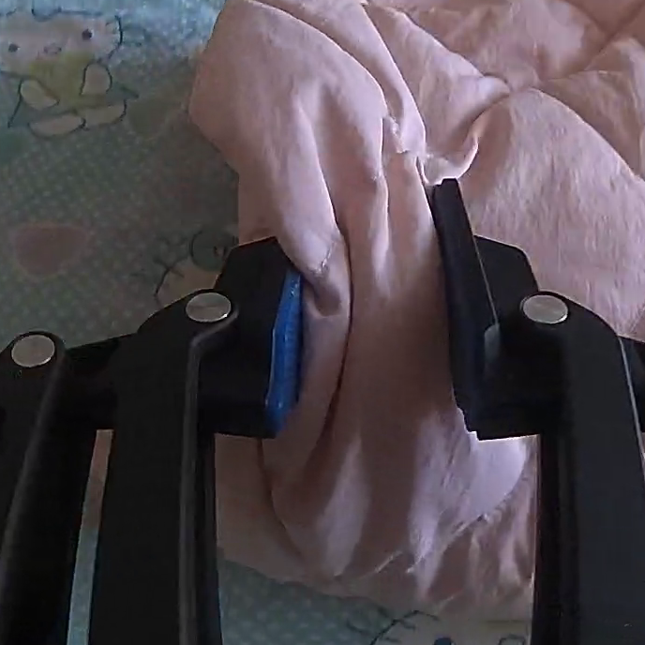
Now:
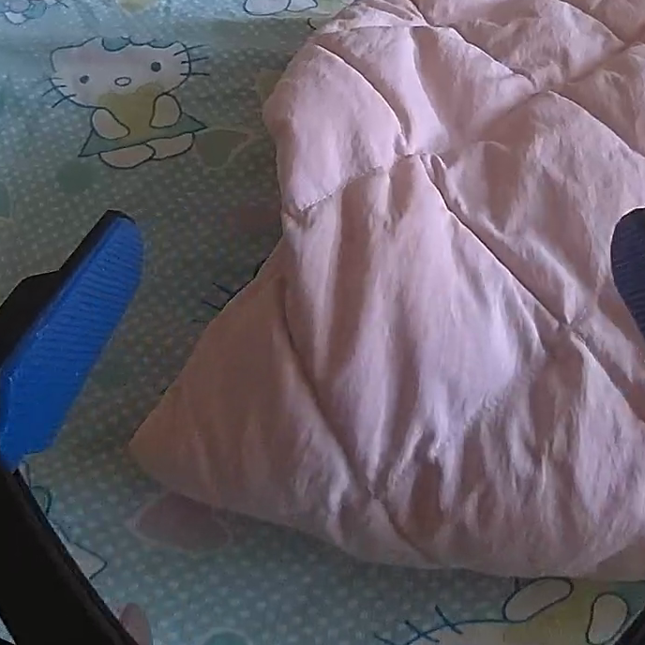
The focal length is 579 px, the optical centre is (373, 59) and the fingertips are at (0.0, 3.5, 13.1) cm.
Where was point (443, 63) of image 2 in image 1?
[405, 47]
